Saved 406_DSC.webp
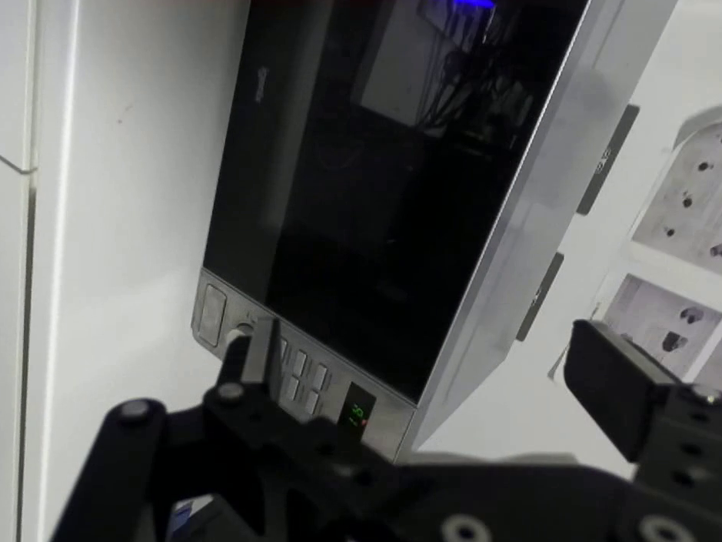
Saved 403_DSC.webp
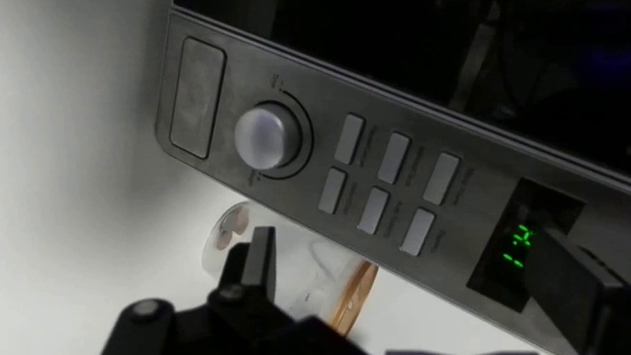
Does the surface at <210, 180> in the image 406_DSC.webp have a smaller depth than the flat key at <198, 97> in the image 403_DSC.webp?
No.
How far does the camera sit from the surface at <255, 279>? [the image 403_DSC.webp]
12.3cm.
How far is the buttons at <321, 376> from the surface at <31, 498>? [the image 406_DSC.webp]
29.3cm.
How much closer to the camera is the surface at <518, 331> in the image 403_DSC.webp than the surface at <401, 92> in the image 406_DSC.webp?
13.6cm.
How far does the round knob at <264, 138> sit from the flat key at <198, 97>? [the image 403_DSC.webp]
5.0cm.
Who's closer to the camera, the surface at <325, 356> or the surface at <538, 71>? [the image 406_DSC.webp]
The surface at <538, 71>.
